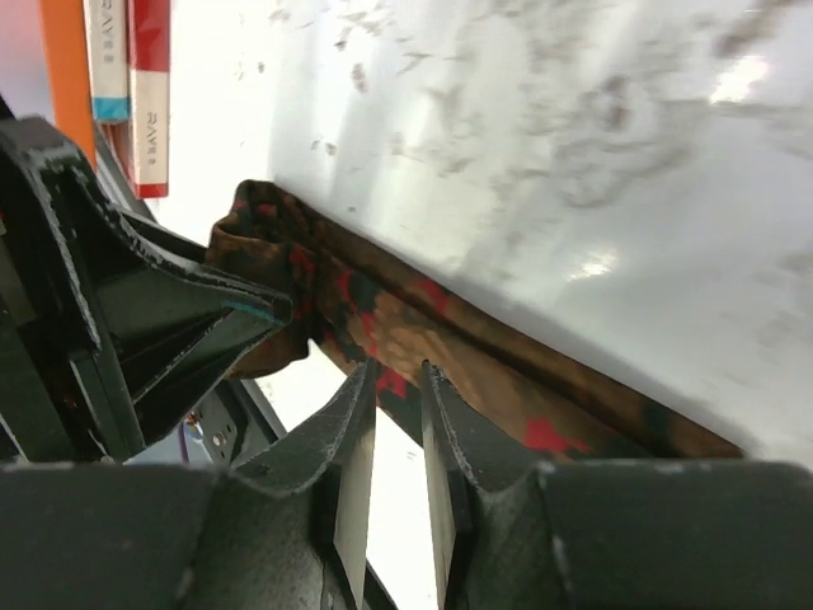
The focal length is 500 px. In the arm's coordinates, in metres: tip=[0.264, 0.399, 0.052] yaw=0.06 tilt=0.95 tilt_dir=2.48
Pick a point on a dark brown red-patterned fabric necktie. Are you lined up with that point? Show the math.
Dark brown red-patterned fabric necktie: at (362, 304)
Spot straight below the gripper: (456, 351)
Gap right in the image: about -0.052 m
Gap up in the image: about 0.005 m
Image right, in the arm's axes = (cos(yaw), sin(yaw)) = (cos(0.06), sin(0.06)) = (0.998, 0.060)
Image up, in the arm's axes = (-sin(yaw), cos(yaw)) = (-0.060, 0.998)
Move = gap right * image right + gap up * image up = -0.052 * (0.998, 0.060) + 0.005 * (-0.060, 0.998) = (-0.052, 0.002) m
New position = tip + move = (0.264, 0.399) + (-0.052, 0.002) = (0.212, 0.401) m
Length of the move = sqrt((-0.052)^2 + 0.002^2) = 0.052 m
Lined up (within 0.02 m)? 0.052 >= 0.02, so no
